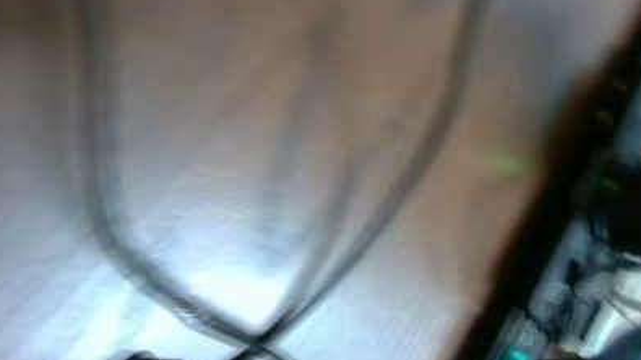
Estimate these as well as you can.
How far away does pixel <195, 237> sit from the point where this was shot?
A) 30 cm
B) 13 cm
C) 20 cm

C

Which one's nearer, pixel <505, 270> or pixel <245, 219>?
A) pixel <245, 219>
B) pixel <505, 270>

A

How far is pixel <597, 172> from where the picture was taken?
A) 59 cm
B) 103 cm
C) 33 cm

C

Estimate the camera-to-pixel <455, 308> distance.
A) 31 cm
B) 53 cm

A

